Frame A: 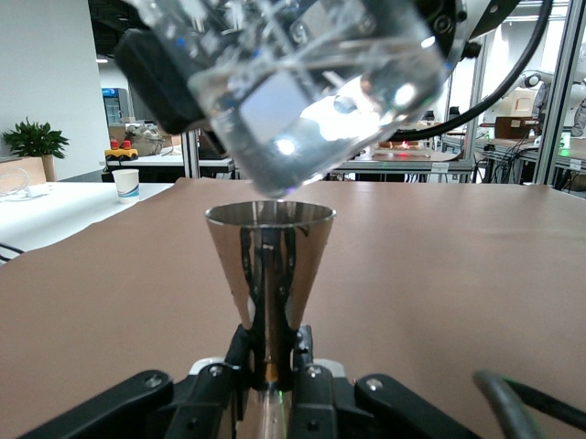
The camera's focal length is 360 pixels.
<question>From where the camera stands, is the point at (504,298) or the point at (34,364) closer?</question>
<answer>the point at (34,364)</answer>
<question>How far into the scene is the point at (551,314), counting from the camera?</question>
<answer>~40.2 cm</answer>
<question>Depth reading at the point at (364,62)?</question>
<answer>~13.6 cm</answer>
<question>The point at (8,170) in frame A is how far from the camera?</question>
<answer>~106.4 cm</answer>
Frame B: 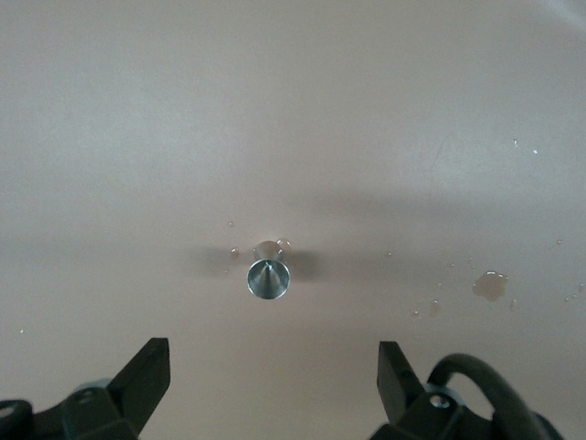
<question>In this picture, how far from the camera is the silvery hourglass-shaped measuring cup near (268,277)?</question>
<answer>~40.0 cm</answer>
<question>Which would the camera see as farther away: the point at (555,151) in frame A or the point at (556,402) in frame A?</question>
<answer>the point at (555,151) in frame A</answer>
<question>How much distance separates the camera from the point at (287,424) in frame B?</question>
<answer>~55.4 cm</answer>
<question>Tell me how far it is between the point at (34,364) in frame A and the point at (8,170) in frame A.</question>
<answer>~101.3 cm</answer>
